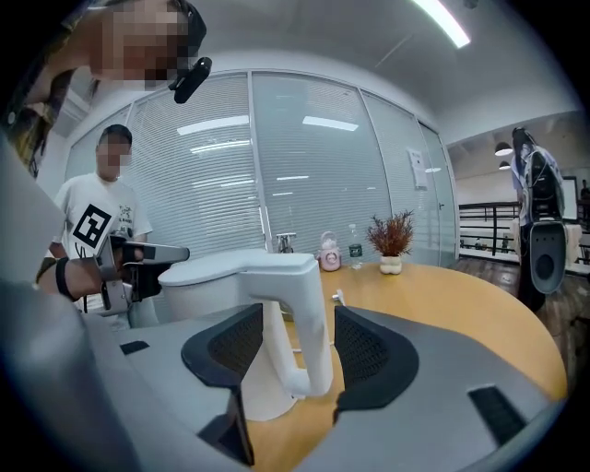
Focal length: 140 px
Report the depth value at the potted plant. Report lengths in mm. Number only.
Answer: 467
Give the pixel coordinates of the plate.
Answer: Plate not visible
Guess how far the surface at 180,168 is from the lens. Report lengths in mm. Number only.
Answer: 660
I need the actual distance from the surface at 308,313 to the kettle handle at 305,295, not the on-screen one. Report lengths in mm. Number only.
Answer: 16
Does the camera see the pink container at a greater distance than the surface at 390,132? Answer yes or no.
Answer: No
